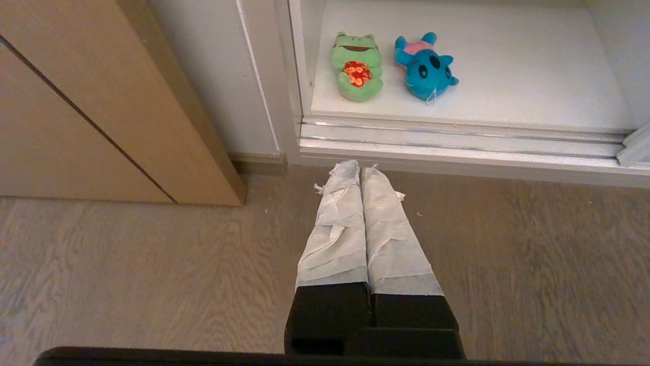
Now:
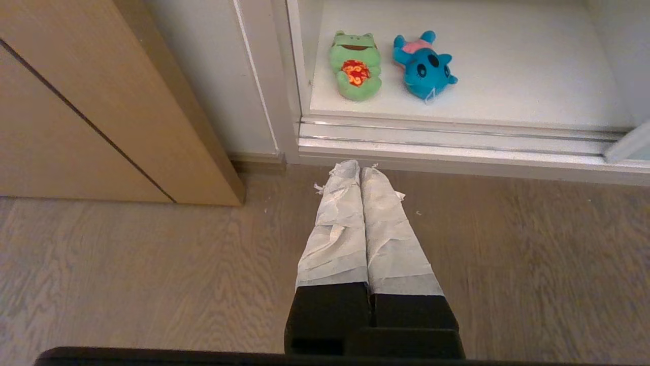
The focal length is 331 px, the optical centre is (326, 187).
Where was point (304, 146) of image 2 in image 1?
[305, 146]
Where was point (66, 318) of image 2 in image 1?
[66, 318]
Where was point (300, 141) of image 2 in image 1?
[301, 142]
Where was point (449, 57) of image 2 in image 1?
[450, 58]
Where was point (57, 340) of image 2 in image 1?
[57, 340]
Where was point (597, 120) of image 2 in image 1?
[600, 122]
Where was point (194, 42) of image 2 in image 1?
[196, 43]
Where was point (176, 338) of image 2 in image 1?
[177, 339]
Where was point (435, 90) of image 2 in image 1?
[437, 91]
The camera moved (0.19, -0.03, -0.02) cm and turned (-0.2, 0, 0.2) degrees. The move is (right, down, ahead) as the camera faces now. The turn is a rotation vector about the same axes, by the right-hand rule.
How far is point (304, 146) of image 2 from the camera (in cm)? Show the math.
In image 1: (305, 146)
Lens distortion: small
With the camera's turn undone = (305, 146) rotated by (0.2, 0, -0.2) degrees = (305, 145)
Shift in x = 305 − 304 = 1 px, too small to triangulate
Estimated depth ≈ 76.4 cm
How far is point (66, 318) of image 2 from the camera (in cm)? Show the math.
In image 1: (66, 318)
Lens distortion: small
With the camera's turn undone = (66, 318) rotated by (0.2, 0, -0.2) degrees = (67, 318)
Shift in x = 67 − 66 = 1 px, too small to triangulate
Estimated depth ≈ 67.2 cm
